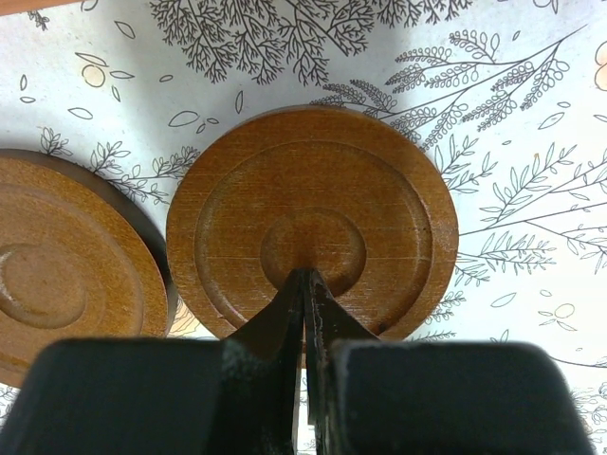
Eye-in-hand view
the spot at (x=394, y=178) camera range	12.8 centimetres
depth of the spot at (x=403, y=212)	13.3 centimetres
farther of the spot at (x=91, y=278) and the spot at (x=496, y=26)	The spot at (x=91, y=278)
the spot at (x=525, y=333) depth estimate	16.8 centimetres
